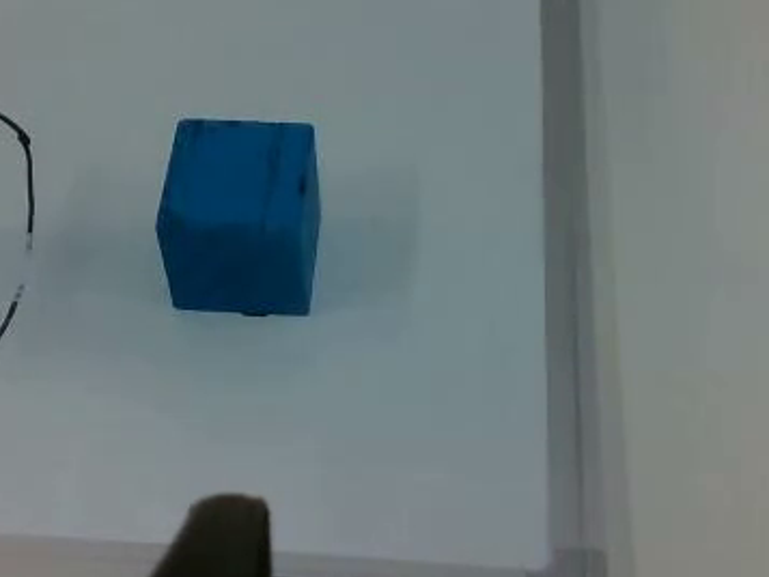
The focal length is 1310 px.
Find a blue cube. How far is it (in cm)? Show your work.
Position in the image: (238, 203)
Opposite edges: (234, 312), (243, 120)
Size in pixels = √((243 - 234)² + (312 - 120)²) = 192 px
Actual size ≈ 6.8 cm
Depth = focal length × actual size / size in pixels = 1310 × 6.8 / 192 = 46.4 cm
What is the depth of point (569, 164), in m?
0.51
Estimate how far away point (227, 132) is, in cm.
45.8
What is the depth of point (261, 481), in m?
0.43
